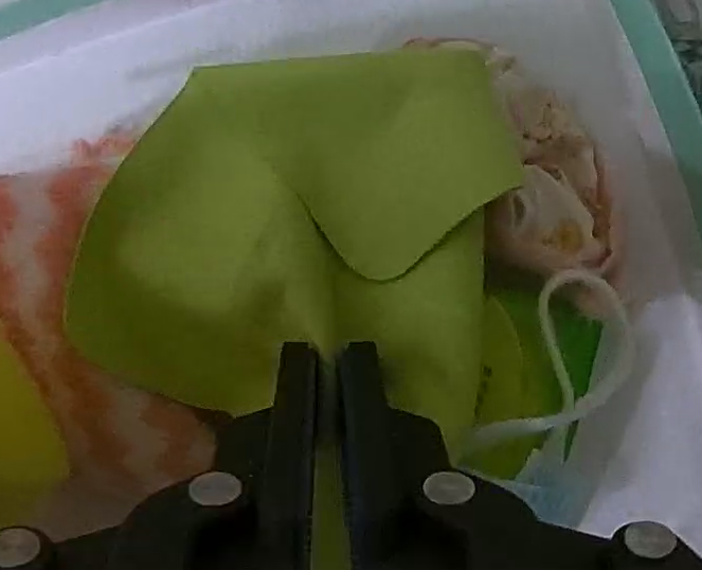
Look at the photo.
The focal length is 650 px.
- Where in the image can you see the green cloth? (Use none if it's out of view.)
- [305, 185]
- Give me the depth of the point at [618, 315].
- around 5.1 inches
